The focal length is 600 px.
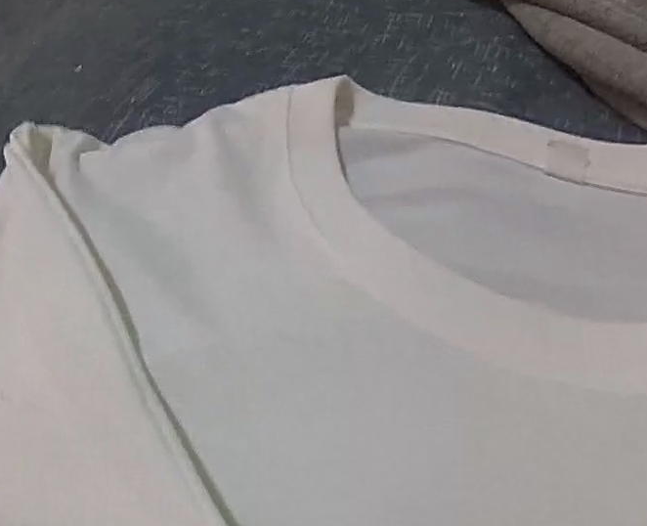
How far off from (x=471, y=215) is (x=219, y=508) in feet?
0.371

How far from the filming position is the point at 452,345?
148 mm

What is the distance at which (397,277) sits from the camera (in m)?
0.166

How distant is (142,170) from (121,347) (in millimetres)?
84

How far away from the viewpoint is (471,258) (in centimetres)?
16.8

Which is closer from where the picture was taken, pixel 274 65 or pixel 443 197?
pixel 443 197

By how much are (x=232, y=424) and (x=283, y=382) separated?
1.7cm

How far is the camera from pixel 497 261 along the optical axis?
16.6cm

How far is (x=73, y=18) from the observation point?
1.308ft

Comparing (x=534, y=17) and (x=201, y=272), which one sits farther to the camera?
(x=534, y=17)

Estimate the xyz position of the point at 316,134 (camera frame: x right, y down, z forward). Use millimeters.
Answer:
(-2, -47, 214)

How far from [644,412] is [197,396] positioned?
11.3 centimetres

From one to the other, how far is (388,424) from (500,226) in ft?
0.246

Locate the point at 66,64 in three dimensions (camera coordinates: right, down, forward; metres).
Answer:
(-0.151, -0.132, 0.335)

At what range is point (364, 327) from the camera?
0.512 feet

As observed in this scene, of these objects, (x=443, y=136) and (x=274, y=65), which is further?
(x=274, y=65)

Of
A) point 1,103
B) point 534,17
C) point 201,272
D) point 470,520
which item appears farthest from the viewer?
point 1,103

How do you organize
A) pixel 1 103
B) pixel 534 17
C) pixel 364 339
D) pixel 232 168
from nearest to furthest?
pixel 364 339 < pixel 232 168 < pixel 534 17 < pixel 1 103

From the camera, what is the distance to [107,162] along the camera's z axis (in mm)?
222

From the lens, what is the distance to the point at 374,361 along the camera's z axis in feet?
0.486

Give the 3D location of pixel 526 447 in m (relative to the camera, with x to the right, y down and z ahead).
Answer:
(0.047, 0.040, 0.127)

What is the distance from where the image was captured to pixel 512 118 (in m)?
0.211

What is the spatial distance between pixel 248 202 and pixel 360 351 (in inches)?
2.77
